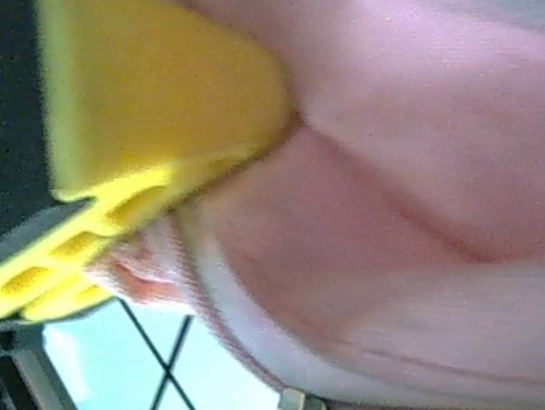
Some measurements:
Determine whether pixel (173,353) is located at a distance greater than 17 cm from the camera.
Yes

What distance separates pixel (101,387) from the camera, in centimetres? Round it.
31 cm

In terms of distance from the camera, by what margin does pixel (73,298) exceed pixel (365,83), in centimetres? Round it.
2 cm

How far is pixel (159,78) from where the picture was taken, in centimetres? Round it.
9 cm

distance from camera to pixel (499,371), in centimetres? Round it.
8 cm

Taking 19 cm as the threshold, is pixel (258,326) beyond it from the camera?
No

